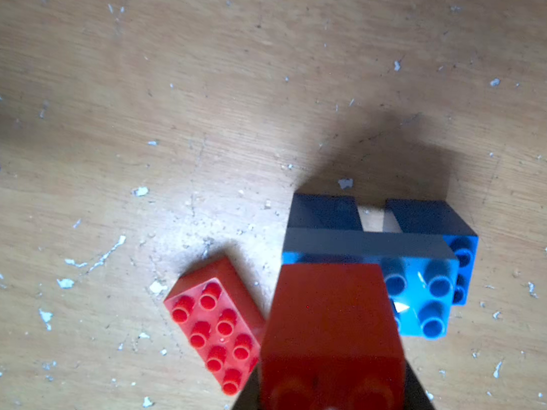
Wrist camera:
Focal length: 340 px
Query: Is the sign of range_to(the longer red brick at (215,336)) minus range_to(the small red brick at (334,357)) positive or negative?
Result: positive
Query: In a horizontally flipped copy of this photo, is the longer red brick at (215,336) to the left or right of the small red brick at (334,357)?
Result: right
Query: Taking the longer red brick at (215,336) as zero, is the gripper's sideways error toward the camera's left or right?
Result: right
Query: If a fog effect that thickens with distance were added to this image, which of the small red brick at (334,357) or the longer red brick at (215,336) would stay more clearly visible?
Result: the small red brick
